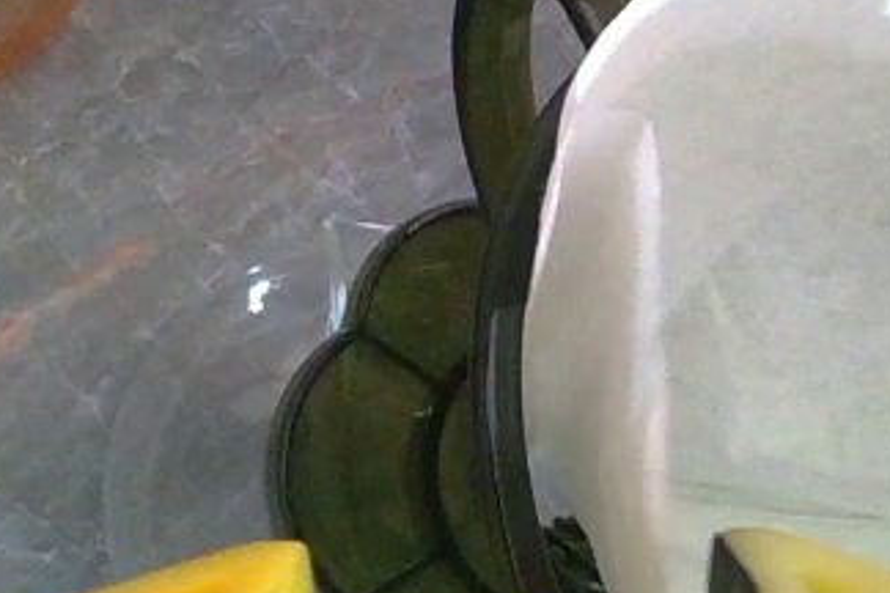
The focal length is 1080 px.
If this photo were mirrored by mistake, on which side of the filter at pixel 841,242 would the dripper at pixel 388,490 appear, left or right?
(A) right
(B) left
-> (A)
If the filter at pixel 841,242 were pushed a little toward the right edge of the frame, would it get farther from the centre?
(A) yes
(B) no
-> (A)
